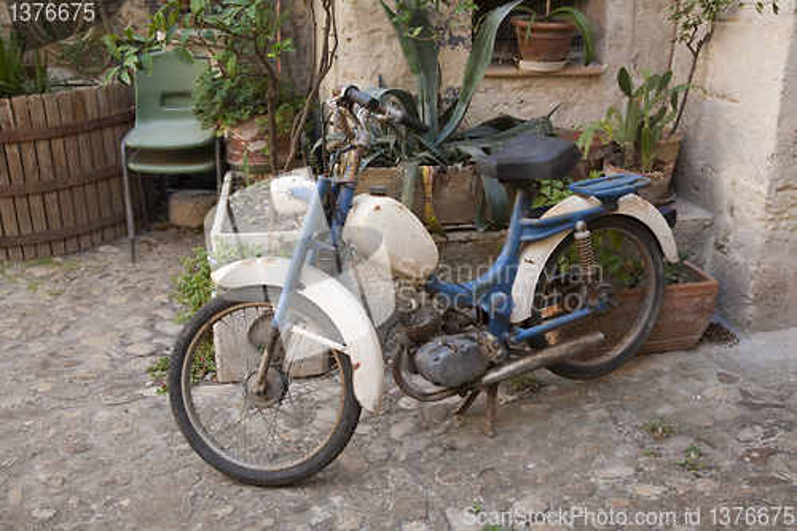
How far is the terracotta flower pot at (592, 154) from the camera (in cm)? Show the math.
Opposite edges: (555, 128), (601, 168)
Real size ≈ 32.1 cm
Size in the image = sqrt((601 - 555)^2 + (168 - 128)^2) = 61 px
Focal length ≈ 710 px
Depth = focal length * real size / size in the image = 710 * 32.1 / 61 = 373.6 cm
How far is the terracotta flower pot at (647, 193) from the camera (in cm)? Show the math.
Opposite edges: (603, 173), (671, 179)
Real size ≈ 35.3 cm
Size in the image = sqrt((671 - 603)^2 + (179 - 173)^2) = 68 px
Depth = focal length * real size / size in the image = 710 * 35.3 / 68 = 368.6 cm
